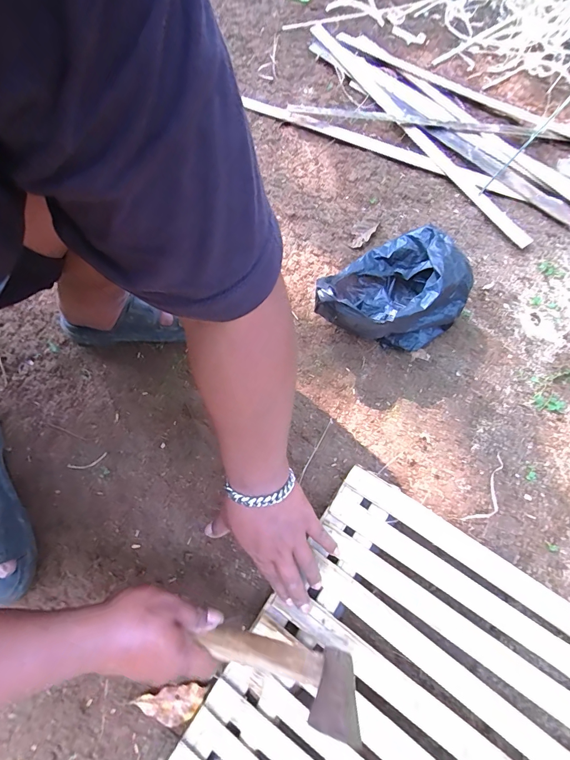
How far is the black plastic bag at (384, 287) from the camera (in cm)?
52.7
